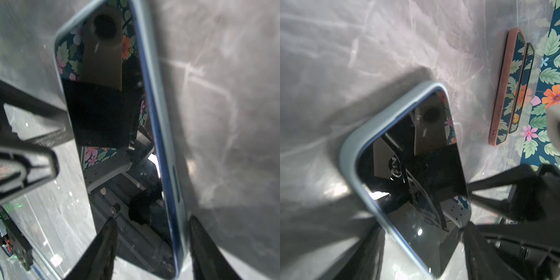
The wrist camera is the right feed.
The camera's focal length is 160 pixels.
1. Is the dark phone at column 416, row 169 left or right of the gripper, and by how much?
0.4 cm left.
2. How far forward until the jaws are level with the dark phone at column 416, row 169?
Approx. 1.4 cm.
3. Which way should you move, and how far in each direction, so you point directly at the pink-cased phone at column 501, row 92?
10.8 cm right / 4.8 cm up.
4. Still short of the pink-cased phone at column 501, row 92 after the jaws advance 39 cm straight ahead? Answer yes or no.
No.
